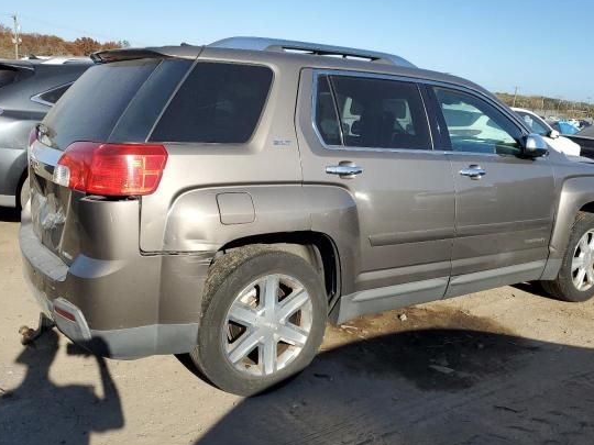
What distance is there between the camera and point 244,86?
125 inches

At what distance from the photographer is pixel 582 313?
192 inches

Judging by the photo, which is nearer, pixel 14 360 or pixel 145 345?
pixel 145 345

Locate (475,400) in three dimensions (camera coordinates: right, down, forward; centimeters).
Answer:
(101, 101, 332)

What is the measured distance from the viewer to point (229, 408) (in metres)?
3.13

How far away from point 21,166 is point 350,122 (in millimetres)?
3706

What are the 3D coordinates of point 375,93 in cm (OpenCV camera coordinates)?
(50, -82, 373)

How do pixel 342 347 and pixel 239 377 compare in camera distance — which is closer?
pixel 239 377

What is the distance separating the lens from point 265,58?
129 inches

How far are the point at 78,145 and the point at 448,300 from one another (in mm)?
3311

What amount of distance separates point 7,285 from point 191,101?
105 inches

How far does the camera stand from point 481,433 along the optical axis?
9.78 feet

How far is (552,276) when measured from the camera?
481 centimetres

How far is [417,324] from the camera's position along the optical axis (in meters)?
4.39

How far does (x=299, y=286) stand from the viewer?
3295 millimetres

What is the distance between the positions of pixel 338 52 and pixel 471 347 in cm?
220

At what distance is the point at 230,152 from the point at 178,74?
0.47 meters

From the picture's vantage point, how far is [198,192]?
2.86 meters

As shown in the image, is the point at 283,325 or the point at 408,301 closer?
the point at 283,325

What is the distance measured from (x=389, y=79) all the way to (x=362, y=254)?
1.18 meters

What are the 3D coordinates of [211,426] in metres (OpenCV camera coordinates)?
(-0.43, 1.02, 2.95)
